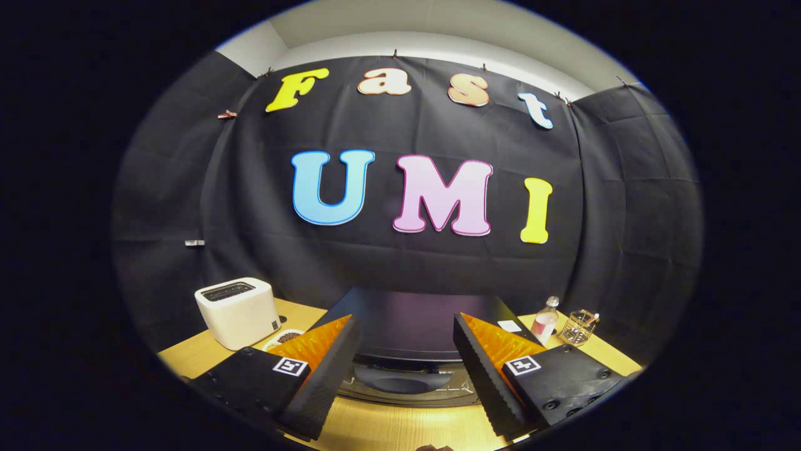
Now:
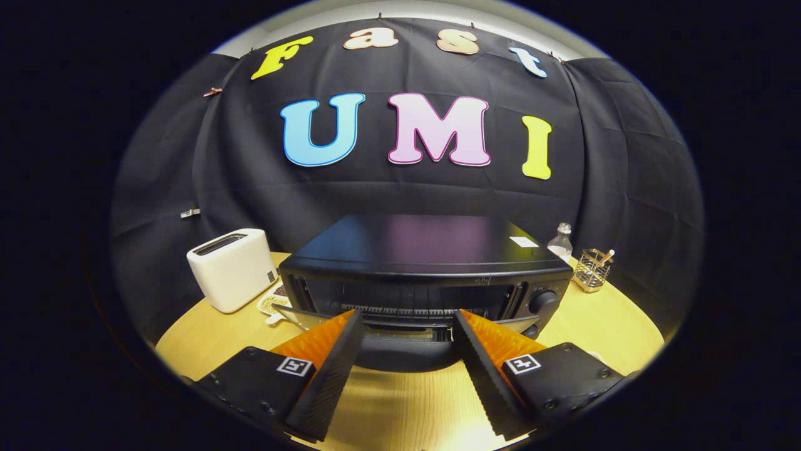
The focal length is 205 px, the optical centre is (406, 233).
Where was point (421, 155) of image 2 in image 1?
[424, 224]
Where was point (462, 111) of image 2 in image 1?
[466, 178]
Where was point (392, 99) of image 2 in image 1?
[400, 161]
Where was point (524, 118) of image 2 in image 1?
[527, 180]
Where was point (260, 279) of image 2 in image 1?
[265, 326]
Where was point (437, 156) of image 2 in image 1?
[439, 226]
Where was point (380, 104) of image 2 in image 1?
[389, 165]
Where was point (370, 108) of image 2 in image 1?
[379, 169]
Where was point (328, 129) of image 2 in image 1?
[337, 187]
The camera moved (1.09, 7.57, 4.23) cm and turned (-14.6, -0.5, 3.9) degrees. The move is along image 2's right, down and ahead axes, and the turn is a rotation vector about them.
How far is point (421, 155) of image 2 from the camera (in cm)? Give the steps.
Match in image 1: (424, 224)
Lens distortion: too large to triangulate
Estimated depth: about 64.9 cm
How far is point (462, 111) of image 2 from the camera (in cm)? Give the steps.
Match in image 1: (466, 178)
Lens distortion: too large to triangulate
Estimated depth: about 60.0 cm
